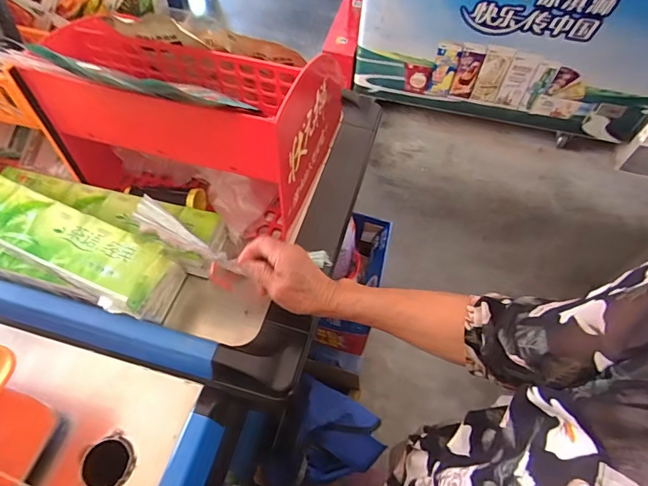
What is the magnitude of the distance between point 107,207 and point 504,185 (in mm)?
1608

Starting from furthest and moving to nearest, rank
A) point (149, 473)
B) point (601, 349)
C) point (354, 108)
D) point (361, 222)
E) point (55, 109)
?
point (361, 222) → point (354, 108) → point (55, 109) → point (149, 473) → point (601, 349)

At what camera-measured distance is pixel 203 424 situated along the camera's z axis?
45.4cm

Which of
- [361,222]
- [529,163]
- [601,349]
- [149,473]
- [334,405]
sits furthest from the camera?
[529,163]

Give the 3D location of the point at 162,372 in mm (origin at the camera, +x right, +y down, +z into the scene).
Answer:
(-193, 154, 505)

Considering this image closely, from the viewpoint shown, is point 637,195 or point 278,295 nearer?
point 278,295

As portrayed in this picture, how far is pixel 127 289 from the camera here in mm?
451

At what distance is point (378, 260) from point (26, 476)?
735 mm

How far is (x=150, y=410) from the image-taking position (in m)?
0.480

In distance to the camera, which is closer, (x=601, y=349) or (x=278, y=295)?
(x=601, y=349)

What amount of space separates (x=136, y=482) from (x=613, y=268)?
66.02 inches

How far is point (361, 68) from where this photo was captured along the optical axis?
70.97 inches

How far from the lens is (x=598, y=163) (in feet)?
6.042

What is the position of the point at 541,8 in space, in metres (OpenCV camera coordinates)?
(0.743, -0.800, 1.447)

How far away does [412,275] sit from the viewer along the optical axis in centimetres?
159.6

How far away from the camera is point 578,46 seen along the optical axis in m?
1.521

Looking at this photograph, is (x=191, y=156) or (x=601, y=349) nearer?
(x=601, y=349)

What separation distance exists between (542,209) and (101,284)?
5.620ft

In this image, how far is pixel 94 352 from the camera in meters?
0.517

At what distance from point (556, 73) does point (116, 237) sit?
5.641ft

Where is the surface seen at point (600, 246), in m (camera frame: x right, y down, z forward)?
(1.053, 0.013, 1.618)

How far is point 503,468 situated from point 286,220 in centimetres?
39.7

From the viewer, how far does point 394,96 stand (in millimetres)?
1869
